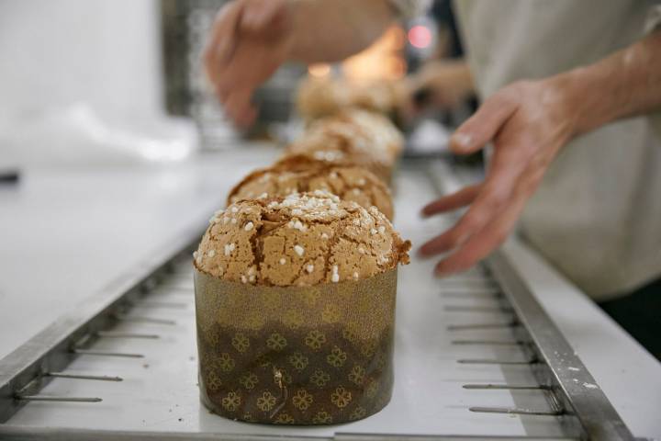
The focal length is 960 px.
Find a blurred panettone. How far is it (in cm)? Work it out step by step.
Position in the image: (316, 179)
Edges: (239, 183), (389, 190)
Size in the image = √((389 − 239)² + (190 − 183)²) = 150 px
Real size ≈ 16.4 cm
Depth = focal length × real size ÷ size in the image = 960 × 16.4 ÷ 150 = 105.0 cm
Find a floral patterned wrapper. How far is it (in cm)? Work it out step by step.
Position in the image: (296, 350)
Edges: (198, 350), (391, 348)
Size in the image = √((391 − 198)² + (350 − 348)²) = 193 px
Real size ≈ 16.1 cm
Depth = focal length × real size ÷ size in the image = 960 × 16.1 ÷ 193 = 80.1 cm
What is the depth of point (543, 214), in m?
1.405
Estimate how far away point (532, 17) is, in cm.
131.7
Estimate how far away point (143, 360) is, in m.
0.935
